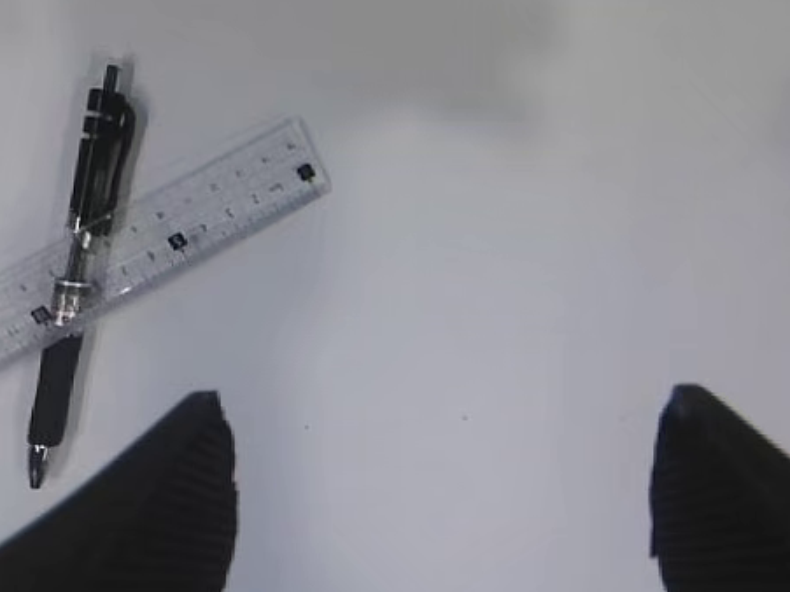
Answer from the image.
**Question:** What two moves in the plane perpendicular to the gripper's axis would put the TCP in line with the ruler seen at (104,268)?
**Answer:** Go 113 mm left and 61 mm down.

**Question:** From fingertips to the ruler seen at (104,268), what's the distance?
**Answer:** My estimate: 212 mm.

